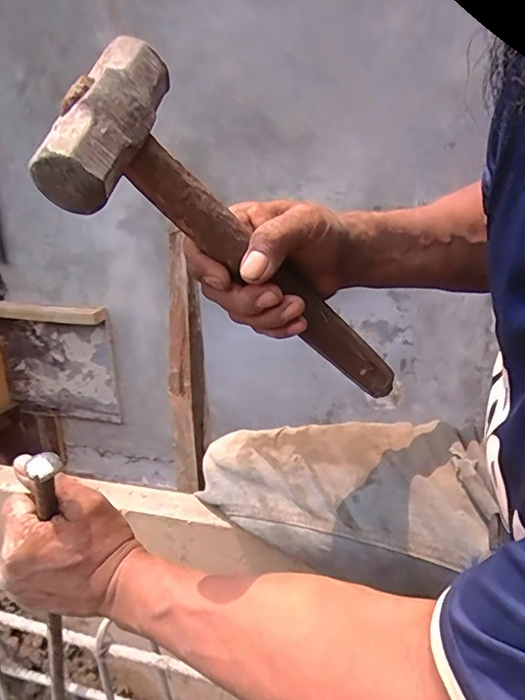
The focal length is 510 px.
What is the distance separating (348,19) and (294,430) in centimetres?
98.1

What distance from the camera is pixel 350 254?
37.3 cm

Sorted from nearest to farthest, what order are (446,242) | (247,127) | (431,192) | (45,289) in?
(446,242) → (431,192) → (247,127) → (45,289)

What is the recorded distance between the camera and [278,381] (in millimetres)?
1437

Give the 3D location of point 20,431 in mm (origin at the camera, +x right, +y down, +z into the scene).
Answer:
(-853, 288, 1787)

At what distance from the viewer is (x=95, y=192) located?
24.2cm

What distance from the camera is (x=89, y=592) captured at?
1.158 ft

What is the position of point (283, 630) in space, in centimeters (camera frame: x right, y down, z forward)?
(1.1, 15.3, 27.8)

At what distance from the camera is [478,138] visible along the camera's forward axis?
3.610ft

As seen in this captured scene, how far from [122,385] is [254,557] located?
113.8 centimetres

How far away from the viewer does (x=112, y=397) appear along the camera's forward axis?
1.644 metres

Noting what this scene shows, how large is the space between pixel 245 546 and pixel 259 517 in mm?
72

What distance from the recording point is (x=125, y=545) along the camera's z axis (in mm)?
366

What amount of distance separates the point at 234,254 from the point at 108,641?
0.399 meters

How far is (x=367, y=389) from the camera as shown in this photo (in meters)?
0.421

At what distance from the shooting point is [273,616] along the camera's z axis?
0.944 feet

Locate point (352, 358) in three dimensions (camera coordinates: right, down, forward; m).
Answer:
(0.071, 0.007, 0.400)

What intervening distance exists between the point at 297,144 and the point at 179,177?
1.047 m

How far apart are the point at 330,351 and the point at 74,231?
1299mm

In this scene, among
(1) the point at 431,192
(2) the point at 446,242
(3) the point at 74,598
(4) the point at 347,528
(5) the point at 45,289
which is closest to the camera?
(3) the point at 74,598

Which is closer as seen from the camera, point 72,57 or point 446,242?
point 446,242

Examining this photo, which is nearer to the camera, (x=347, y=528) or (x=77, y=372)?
(x=347, y=528)

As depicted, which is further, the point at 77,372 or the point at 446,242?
the point at 77,372
